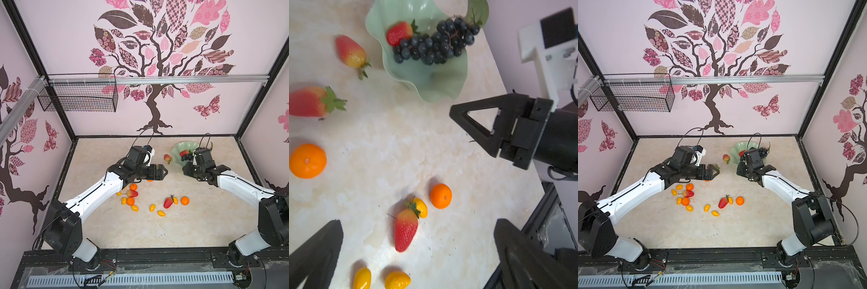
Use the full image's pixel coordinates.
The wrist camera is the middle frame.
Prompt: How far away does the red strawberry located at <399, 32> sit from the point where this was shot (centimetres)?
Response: 32.4

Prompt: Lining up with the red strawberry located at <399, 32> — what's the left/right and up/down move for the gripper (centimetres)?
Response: left by 3.1; up by 11.7

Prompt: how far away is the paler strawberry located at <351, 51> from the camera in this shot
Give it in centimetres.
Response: 26.5

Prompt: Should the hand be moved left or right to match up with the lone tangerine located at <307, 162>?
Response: left

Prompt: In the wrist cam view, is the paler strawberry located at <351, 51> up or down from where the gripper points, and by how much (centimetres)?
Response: up by 8.7

